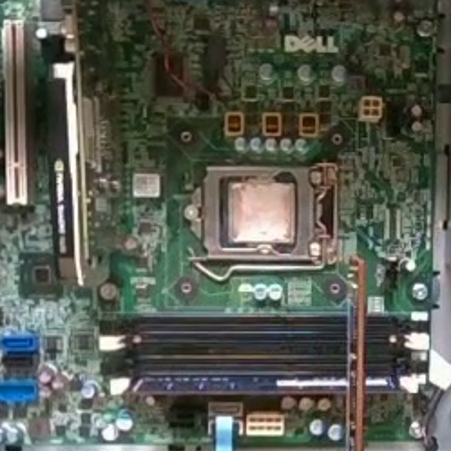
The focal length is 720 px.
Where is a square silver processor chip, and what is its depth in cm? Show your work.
Location: (261, 203)
Opposite edges: (227, 211), (296, 211)
Size in the image = 296 - 227 = 69 px
True size ≈ 3.4 cm
Depth = focal length * true size / size in the image = 720 * 3.4 / 69 = 35.5 cm
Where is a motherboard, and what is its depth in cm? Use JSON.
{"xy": [176, 160], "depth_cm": 35.6}
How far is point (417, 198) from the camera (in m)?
0.364
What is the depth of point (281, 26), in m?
0.354
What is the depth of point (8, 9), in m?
0.345
